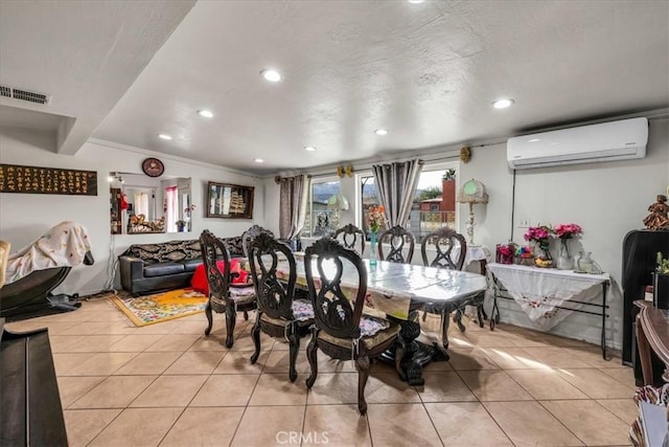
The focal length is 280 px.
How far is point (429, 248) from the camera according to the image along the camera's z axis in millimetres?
4020

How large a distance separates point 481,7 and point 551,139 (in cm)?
216

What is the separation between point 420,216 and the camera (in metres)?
4.38

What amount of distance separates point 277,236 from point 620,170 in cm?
550

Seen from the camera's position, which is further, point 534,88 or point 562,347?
point 562,347

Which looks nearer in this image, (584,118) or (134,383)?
(134,383)

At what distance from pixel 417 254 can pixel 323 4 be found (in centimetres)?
346

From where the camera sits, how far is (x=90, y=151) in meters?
4.20

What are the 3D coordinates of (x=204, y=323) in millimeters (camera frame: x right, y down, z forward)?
(-1489, 1148, 3230)

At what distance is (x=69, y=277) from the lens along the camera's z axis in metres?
4.06

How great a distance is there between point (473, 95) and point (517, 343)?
7.89 feet

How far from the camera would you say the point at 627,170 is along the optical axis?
269cm

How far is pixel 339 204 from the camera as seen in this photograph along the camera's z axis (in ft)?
16.4

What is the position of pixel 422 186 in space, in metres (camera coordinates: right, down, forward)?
(1.36, -0.56, 4.35)

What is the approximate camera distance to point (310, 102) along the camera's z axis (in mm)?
2506

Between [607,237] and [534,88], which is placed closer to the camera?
[534,88]

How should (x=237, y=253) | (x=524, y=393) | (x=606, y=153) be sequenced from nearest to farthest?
1. (x=524, y=393)
2. (x=606, y=153)
3. (x=237, y=253)

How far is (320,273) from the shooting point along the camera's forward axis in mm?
1773

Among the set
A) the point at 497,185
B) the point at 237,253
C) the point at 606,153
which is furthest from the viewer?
the point at 237,253

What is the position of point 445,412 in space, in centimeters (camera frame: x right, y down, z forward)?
(71, 120, 179)

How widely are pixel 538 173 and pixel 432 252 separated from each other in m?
1.56

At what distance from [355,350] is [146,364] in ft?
5.95

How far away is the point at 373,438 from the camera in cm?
158
